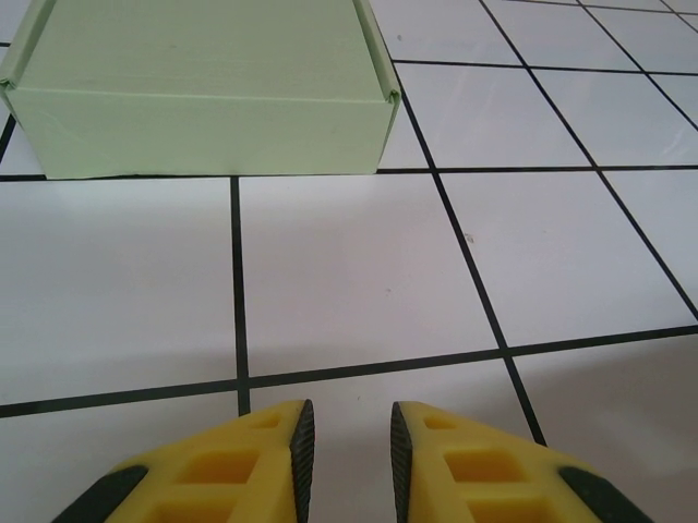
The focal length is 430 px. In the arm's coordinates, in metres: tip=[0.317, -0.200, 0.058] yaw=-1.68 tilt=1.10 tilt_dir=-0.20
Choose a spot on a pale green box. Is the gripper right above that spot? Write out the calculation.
Pale green box: pixel (117, 86)
Where the gripper would land: (324, 468)
Gap right in the picture ~ -0.089 m
Gap up in the picture ~ 0.122 m
Picture right, in the arm's axes = (cos(yaw), sin(yaw)) = (cos(-1.68), sin(-1.68)) = (-0.109, -0.994)
Picture up, in the arm's axes = (-sin(yaw), cos(yaw)) = (0.994, -0.109)
Move = gap right * picture right + gap up * picture up = -0.089 * (-0.109, -0.994) + 0.122 * (0.994, -0.109) = (0.131, 0.075) m
Goal = tip + move = (0.317, -0.200) + (0.131, 0.075) = (0.448, -0.125) m
Length of the move = sqrt(0.131**2 + 0.075**2) = 0.151 m
Lined up (within 0.02 m)? 0.151 >= 0.02, so no
